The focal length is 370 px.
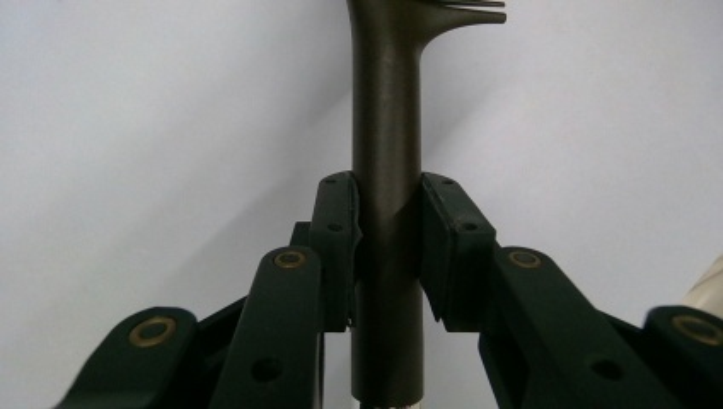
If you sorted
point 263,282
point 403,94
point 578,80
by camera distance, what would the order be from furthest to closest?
point 578,80, point 403,94, point 263,282

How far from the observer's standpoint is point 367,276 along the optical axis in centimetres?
8.5

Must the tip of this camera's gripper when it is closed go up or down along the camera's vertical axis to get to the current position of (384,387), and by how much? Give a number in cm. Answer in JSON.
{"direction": "down", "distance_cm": 3.9}

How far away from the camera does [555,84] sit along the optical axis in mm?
163

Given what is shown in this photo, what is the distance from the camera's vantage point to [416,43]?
9.0 centimetres

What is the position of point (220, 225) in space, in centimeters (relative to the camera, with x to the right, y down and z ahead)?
(-5.5, 0.8, 14.4)

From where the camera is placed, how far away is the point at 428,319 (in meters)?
0.148

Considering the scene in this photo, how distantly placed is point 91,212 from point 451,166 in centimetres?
14.2

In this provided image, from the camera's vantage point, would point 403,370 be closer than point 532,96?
Yes

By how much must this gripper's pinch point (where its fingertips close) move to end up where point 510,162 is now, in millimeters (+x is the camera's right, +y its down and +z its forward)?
(54, -20, 46)

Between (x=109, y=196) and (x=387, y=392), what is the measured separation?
0.416ft

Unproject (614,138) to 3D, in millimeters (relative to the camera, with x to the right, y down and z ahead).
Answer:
(112, -29, 163)

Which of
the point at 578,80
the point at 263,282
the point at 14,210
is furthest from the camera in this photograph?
the point at 578,80

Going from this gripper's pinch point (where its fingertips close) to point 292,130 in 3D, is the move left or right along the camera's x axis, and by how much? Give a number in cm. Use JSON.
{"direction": "left", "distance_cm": 3.8}

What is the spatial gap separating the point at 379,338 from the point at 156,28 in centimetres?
15.0

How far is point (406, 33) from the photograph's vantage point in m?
0.088

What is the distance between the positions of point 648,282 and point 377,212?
14.4 cm

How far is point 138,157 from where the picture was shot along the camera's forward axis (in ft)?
0.471

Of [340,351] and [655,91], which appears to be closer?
[340,351]

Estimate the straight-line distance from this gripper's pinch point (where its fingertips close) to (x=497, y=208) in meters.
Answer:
0.064

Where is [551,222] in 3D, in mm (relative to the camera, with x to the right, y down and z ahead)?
(81, 7, 156)

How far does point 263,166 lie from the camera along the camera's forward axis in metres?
0.148

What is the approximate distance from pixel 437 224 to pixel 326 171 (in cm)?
7.9

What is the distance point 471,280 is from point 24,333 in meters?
0.160

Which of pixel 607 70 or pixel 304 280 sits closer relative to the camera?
pixel 304 280

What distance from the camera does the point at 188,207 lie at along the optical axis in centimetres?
14.4

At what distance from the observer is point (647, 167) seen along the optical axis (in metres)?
0.163
